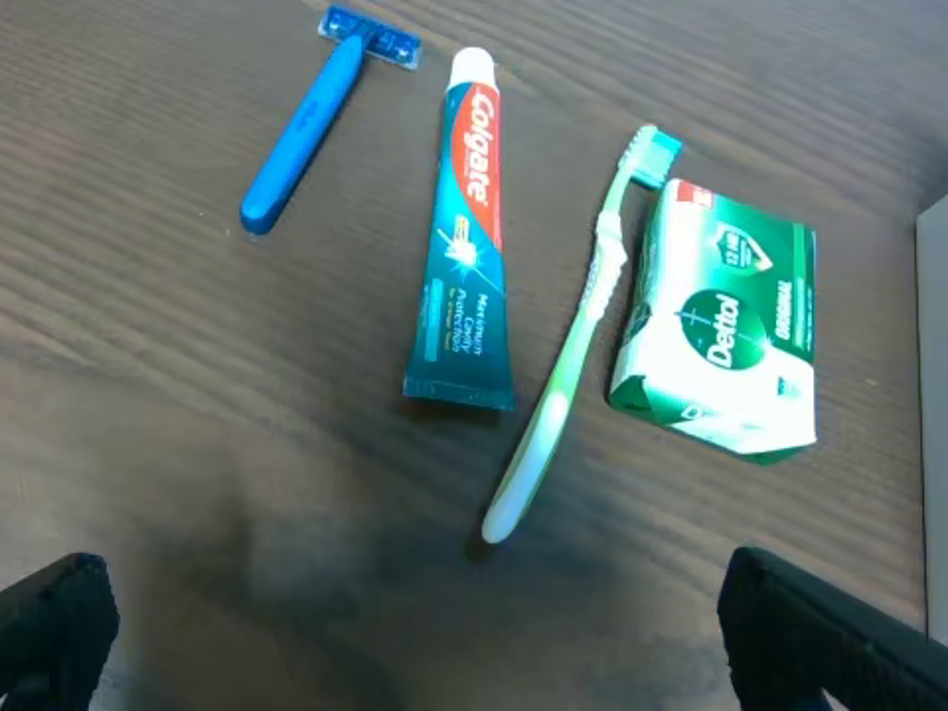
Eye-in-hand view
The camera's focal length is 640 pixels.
Which arrow key, left or right, moves a cursor on this image from the green toothbrush at <648, 157> toward the blue razor at <364, 36>? left
If some code reports x(the green-labelled packet at <715, 362>) < x(the toothpaste tube at <461, 362>) for this photo, which way across the image, right or left, does its x-axis run? left
Reading across the image the way English is read, which one comes later, the green-labelled packet at <715, 362> or the toothpaste tube at <461, 362>? the green-labelled packet
In a mirror-image copy of this picture, where would the green toothbrush at <648, 157> be relative to the blue razor at <364, 36>: left or right? left
